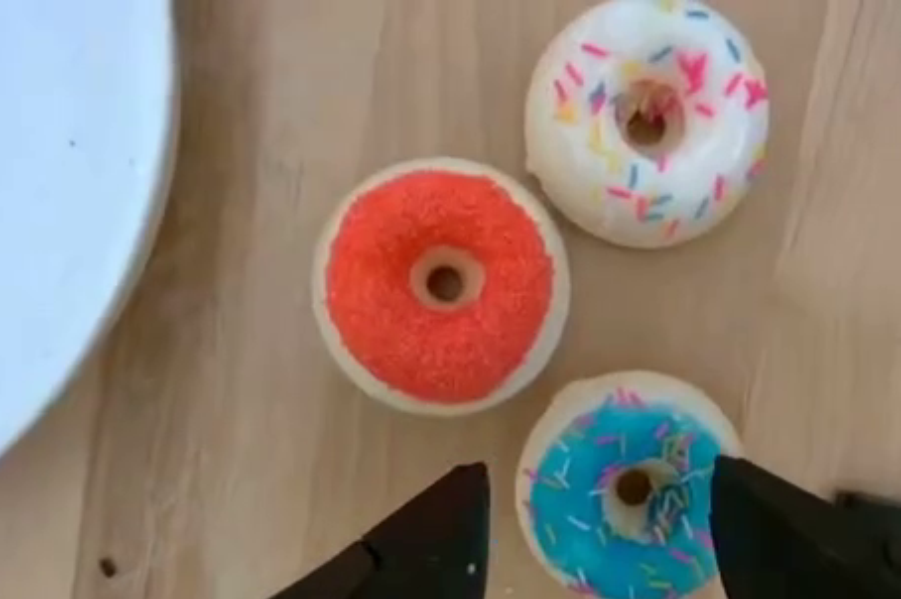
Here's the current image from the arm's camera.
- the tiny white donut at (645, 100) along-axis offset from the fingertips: 2 in
